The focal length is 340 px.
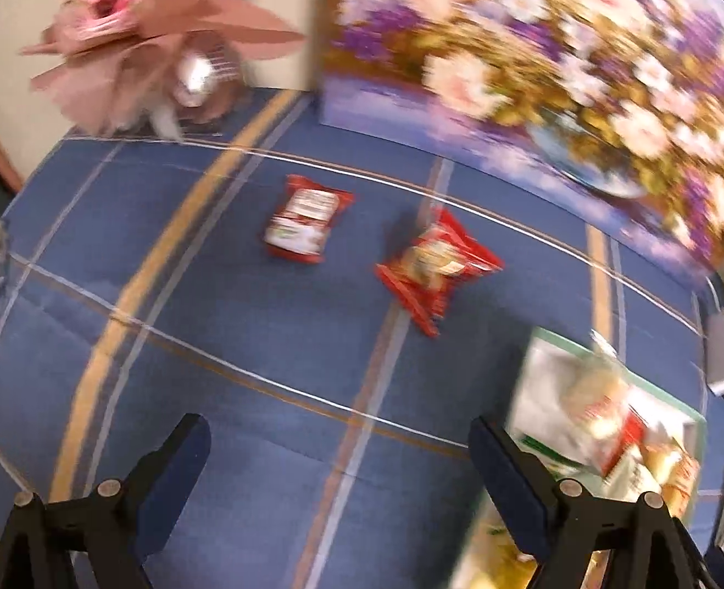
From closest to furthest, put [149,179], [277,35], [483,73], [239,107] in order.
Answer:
[277,35], [483,73], [149,179], [239,107]

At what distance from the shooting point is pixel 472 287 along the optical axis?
11.25 inches

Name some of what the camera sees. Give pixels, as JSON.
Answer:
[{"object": "flower painting", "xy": [558, 56]}]

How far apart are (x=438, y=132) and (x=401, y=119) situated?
0.04 m

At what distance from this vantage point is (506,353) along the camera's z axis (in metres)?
0.26

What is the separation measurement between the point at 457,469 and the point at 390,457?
0.05m

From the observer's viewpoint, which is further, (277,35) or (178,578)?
(277,35)

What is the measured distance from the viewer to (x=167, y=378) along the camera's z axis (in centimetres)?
22.8

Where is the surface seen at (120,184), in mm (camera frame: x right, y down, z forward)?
(-292, -144, 321)

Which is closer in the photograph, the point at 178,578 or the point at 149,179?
the point at 178,578

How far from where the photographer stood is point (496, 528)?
0.619ft

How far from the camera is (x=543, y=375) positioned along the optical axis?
0.823ft

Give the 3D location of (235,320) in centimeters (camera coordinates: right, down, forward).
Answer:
(-10.0, 2.0, 25.5)

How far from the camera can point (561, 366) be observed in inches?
10.01

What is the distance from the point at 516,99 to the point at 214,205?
327mm

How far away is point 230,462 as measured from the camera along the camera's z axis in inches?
8.10

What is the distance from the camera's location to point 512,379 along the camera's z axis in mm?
251

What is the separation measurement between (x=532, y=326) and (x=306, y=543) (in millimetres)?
254
